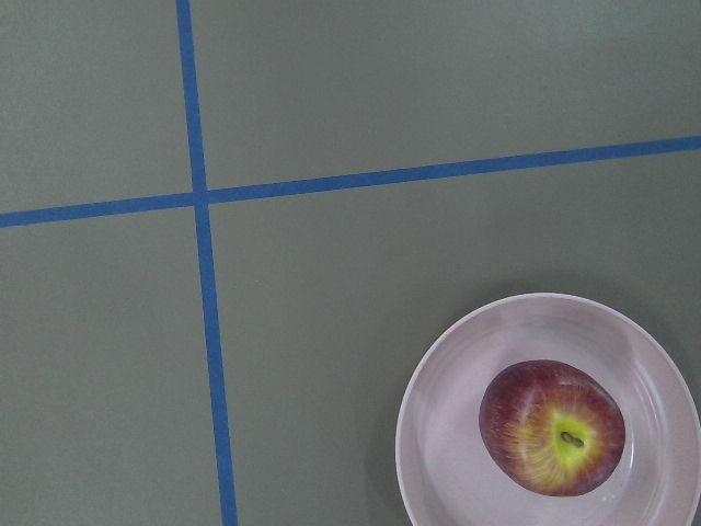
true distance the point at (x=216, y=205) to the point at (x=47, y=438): 0.201 metres
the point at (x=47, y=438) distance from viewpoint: 0.354 metres
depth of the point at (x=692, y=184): 0.382 metres
